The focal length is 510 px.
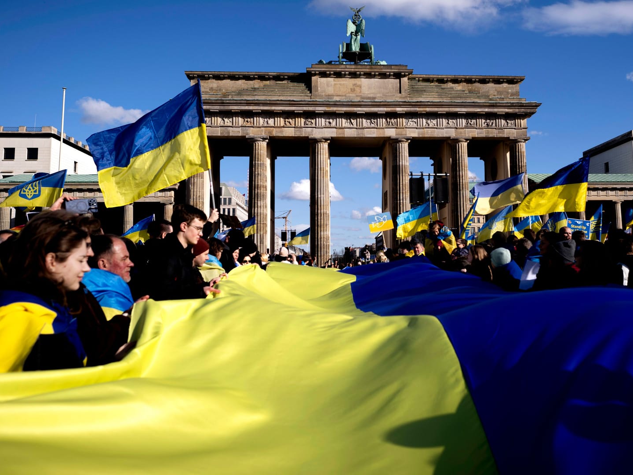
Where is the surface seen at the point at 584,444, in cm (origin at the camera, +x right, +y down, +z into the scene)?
(96, 74, 180)

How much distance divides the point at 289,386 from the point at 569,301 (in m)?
1.68

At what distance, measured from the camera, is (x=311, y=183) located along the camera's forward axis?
39706mm

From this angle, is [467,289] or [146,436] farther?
[467,289]

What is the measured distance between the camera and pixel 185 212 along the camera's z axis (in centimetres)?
521

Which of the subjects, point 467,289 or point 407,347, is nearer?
point 407,347

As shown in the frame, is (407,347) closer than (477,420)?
No

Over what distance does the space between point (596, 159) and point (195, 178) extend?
53765mm

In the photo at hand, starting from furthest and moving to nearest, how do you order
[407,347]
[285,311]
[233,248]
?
[233,248]
[285,311]
[407,347]

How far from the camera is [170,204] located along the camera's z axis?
46408mm

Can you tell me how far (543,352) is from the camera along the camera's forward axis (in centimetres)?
241

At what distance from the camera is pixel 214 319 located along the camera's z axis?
331 centimetres

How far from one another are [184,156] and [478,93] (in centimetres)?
3695

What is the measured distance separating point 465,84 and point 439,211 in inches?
406

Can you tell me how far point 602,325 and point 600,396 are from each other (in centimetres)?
52

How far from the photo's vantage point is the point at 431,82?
4018 cm

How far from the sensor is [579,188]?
9982mm

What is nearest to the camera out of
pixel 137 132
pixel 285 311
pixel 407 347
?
pixel 407 347

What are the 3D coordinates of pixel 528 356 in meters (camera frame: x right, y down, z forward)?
(1.04, 0.58, 2.47)

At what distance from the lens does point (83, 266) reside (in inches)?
105

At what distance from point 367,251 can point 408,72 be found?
15.8 metres

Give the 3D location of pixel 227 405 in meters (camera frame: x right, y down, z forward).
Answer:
(-0.40, 0.75, 2.30)

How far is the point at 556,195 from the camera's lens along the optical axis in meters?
10.3
